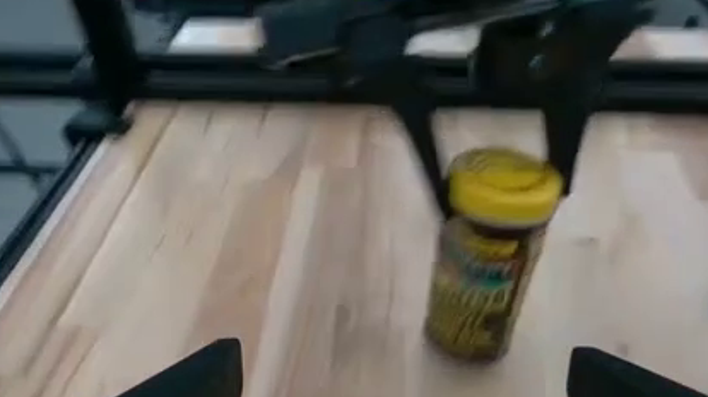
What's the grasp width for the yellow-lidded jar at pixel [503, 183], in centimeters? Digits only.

4.5

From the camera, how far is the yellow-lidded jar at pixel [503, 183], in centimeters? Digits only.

23.3

